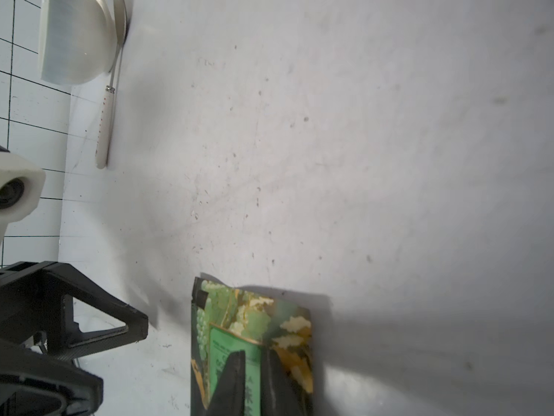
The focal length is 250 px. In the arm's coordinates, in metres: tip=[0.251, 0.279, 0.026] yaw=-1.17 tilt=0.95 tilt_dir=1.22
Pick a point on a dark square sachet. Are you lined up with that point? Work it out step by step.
Dark square sachet: pixel (253, 319)
Where the gripper would land if lowered straight down: (265, 359)
Offset right in the image ≈ -0.008 m
Offset up in the image ≈ 0.013 m
Image right, in the arm's axes = (cos(yaw), sin(yaw)) = (cos(-1.17), sin(-1.17)) = (0.390, -0.921)
Image up, in the arm's axes = (-sin(yaw), cos(yaw)) = (0.921, 0.390)
Move = offset right * image right + offset up * image up = -0.008 * (0.390, -0.921) + 0.013 * (0.921, 0.390) = (0.009, 0.012) m
New position = tip + move = (0.251, 0.279) + (0.009, 0.012) = (0.260, 0.291) m
Distance to move = sqrt(0.009^2 + 0.012^2) = 0.015 m
Lined up (within 0.02 m)? 0.015 < 0.02, so yes
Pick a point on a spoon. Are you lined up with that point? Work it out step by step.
Spoon: pixel (105, 126)
Where the gripper would land if lowered straight down: (265, 359)
Offset right in the image ≈ -0.241 m
Offset up in the image ≈ 0.175 m
Image right, in the arm's axes = (cos(yaw), sin(yaw)) = (cos(-1.17), sin(-1.17)) = (0.390, -0.921)
Image up, in the arm's axes = (-sin(yaw), cos(yaw)) = (0.921, 0.390)
Move = offset right * image right + offset up * image up = -0.241 * (0.390, -0.921) + 0.175 * (0.921, 0.390) = (0.067, 0.290) m
New position = tip + move = (0.251, 0.279) + (0.067, 0.290) = (0.318, 0.569) m
Distance to move = sqrt(0.067^2 + 0.290^2) = 0.298 m
Lined up (within 0.02 m)? 0.298 >= 0.02, so no
